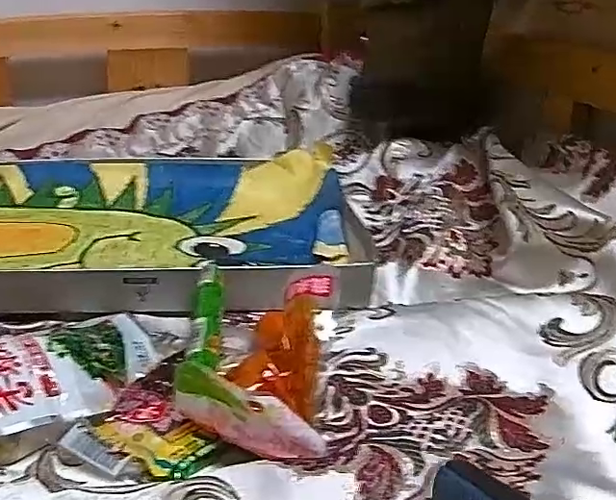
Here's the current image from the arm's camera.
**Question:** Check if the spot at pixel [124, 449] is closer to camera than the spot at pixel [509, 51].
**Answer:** Yes

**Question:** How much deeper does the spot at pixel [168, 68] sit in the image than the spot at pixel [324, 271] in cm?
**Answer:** Around 51.9 cm

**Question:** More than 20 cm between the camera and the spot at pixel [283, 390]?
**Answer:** Yes

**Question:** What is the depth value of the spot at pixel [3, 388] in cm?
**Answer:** Around 33.3 cm

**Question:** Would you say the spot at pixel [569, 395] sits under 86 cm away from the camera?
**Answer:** Yes

